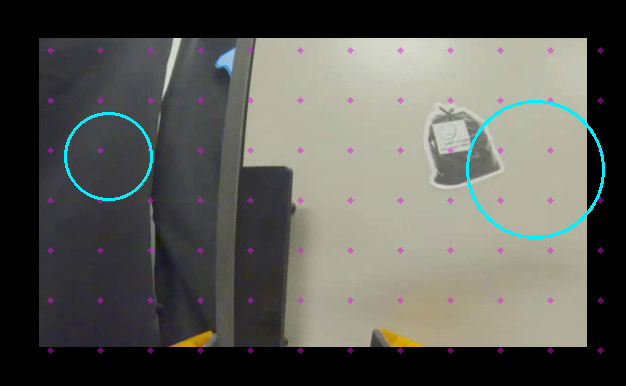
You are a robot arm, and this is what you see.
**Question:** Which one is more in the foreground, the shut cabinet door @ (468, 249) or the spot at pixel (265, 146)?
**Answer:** The shut cabinet door @ (468, 249).

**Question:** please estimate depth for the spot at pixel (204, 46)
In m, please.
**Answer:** Roughly 0.933 m.

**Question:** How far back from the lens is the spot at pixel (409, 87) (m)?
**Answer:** Roughly 0.167 m.

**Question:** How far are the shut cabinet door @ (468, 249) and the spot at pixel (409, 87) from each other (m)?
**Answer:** Roughly 0.109 m.

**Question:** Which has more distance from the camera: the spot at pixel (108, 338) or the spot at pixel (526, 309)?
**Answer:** The spot at pixel (108, 338).

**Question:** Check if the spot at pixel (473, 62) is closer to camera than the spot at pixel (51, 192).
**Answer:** Yes.

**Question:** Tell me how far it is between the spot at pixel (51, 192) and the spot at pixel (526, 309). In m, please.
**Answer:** Roughly 0.597 m.

